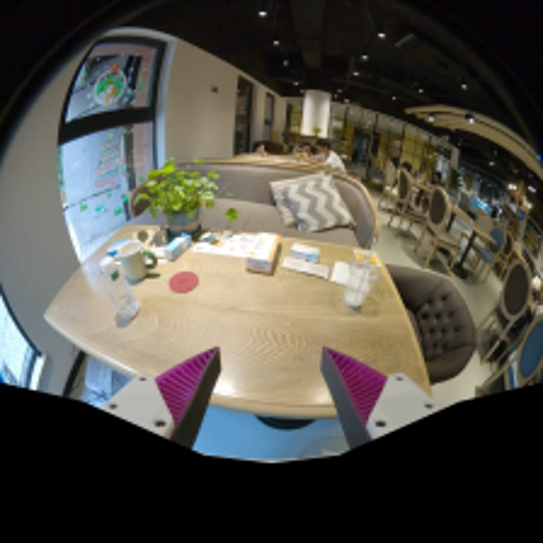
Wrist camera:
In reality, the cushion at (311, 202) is 17.5 in wide.
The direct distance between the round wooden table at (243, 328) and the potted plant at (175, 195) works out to 19.6 in.
